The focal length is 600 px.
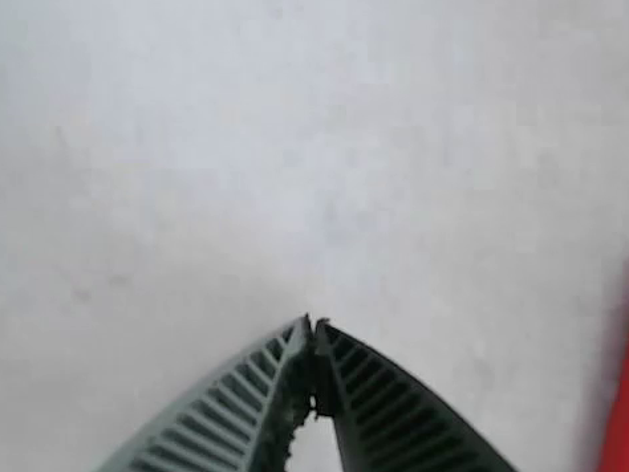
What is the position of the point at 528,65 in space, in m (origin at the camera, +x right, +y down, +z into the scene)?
(0.041, -0.032, 0.113)

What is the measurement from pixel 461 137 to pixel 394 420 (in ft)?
0.180

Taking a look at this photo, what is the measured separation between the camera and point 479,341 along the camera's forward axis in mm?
126

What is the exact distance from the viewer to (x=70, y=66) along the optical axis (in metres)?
0.121

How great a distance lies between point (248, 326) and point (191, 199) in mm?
30

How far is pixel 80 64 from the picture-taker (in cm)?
12.1

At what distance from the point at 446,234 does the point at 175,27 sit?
67 mm

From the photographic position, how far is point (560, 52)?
0.112m

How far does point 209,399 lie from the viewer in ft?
0.340

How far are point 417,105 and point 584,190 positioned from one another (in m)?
0.037

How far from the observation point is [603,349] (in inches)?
4.93

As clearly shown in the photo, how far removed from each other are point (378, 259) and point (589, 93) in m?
0.052

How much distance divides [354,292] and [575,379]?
0.050 m

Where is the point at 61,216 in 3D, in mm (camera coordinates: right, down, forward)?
(-53, -4, 128)

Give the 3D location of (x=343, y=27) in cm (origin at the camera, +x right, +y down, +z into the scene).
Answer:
(0.5, -4.0, 11.5)

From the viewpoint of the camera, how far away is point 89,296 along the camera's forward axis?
13.1 cm

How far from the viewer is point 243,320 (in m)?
0.130

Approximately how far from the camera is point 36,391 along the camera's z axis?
13.7 cm
